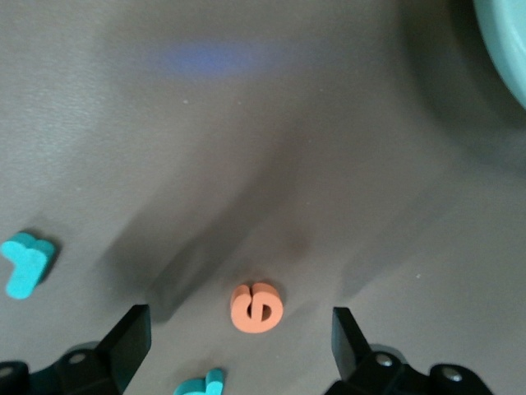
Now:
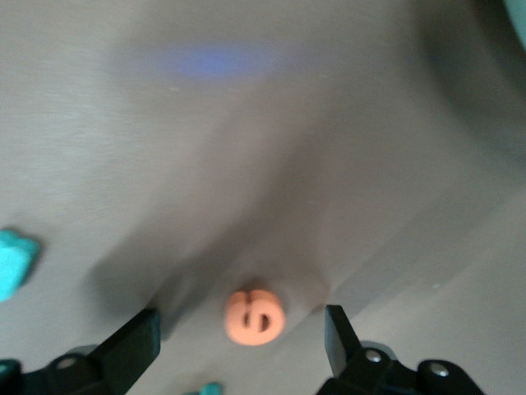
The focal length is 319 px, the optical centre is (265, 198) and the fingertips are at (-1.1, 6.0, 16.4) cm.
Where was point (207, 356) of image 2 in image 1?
[212, 344]
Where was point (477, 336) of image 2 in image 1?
[454, 320]
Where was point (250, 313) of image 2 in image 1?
[252, 304]
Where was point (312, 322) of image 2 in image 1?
[309, 309]
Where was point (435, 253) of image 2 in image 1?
[417, 246]
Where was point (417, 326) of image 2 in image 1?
[402, 312]
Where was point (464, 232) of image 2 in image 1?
[444, 228]
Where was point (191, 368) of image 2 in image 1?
[196, 354]
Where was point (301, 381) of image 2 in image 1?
[299, 364]
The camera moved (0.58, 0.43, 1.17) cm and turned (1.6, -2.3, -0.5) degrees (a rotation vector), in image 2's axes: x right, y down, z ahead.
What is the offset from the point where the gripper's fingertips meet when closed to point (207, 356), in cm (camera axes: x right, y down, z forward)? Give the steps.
In image 1: (212, 344)
Lens distortion: small
Corrected for the turn = (212, 344) rotated by (-1.6, 2.3, 0.5) degrees = (223, 354)
Parallax in x = 223 - 207 = 16 px
Pixels from centre = 223 - 265 = -42 px
Depth = (focal length * move right - pixels from centre * move ahead) / parallax = (319 * 0.58 - (-42) * 1.17) / 16 = (185.02 - (-49.14)) / 16 = 234.16 / 16 = 14.6 cm
Right of the camera = (x - centre x) * depth / focal length = (207 - 265) * 14.6 / 319 = -2.7 cm
Down from the camera = (y - centre y) * depth / focal length = (356 - 198) * 14.6 / 319 = 7.2 cm
From the fingertips = (right, down, depth) - fingertips = (-2.7, 7.2, 14.6) - (-1.1, 6.0, 16.4) = (-1.6, 1.2, -1.8) cm
Is that point where the fingertips would close? maybe
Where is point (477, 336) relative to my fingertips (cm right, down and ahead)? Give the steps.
In image 1: (454, 320)
Lens distortion: small
Corrected for the turn = (454, 320) rotated by (-1.6, 2.3, 0.5) degrees = (473, 335)
Parallax in x = 473 - 477 = -4 px, too small to triangulate
Depth: about 16.6 cm
Right of the camera: about 11.2 cm
Down from the camera: about 7.3 cm
From the fingertips = (right, down, depth) - fingertips = (11.2, 7.3, 16.6) - (-1.1, 6.0, 16.4) = (12.3, 1.3, 0.2) cm
Is that point where the fingertips would close? no
